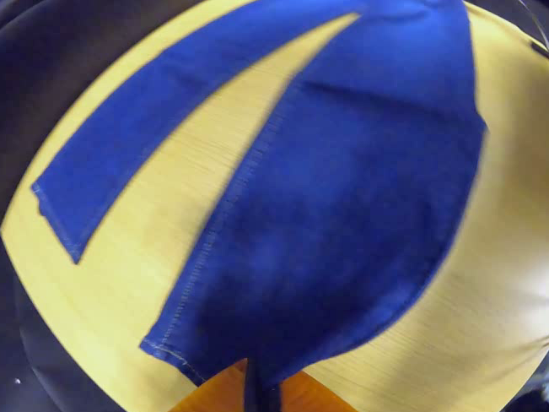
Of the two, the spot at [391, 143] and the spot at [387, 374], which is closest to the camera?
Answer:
The spot at [387, 374]
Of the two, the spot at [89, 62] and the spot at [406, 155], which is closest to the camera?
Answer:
The spot at [406, 155]
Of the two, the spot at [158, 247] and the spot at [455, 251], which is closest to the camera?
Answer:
The spot at [455, 251]
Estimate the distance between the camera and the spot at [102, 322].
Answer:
6.8 inches
